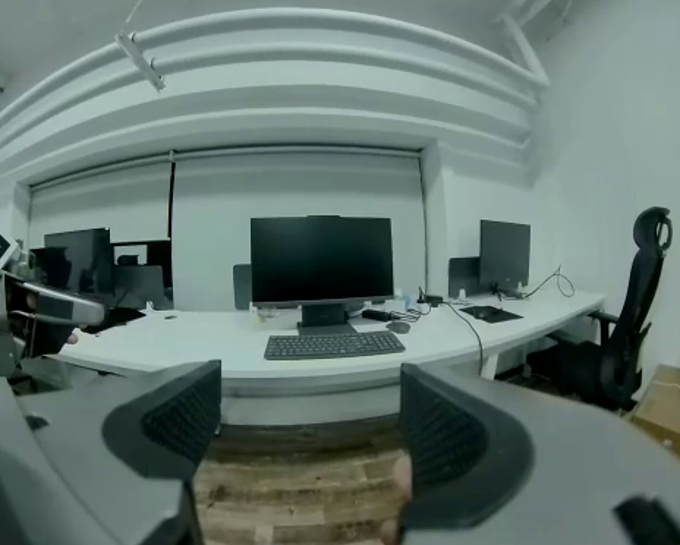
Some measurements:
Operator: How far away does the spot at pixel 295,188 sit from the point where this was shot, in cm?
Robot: Around 137.2 cm
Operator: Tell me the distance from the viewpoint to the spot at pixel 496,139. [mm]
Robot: Around 1470 mm
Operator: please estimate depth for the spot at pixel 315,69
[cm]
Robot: Around 102.4 cm
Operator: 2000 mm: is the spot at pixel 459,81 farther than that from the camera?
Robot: No
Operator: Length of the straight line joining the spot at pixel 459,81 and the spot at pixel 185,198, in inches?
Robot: Around 74.3 in
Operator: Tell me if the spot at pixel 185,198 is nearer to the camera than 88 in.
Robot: Yes
